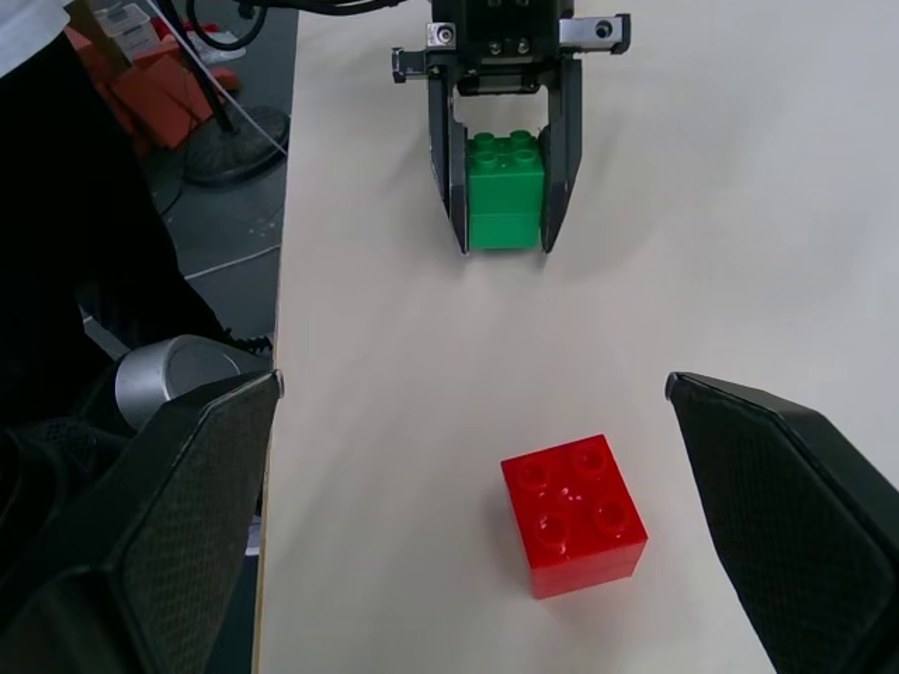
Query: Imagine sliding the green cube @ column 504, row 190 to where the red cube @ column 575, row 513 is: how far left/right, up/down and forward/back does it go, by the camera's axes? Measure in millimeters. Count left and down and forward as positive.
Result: (-9, +103, -81)
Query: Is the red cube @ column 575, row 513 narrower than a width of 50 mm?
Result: yes
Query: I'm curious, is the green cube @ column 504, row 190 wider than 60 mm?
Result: no
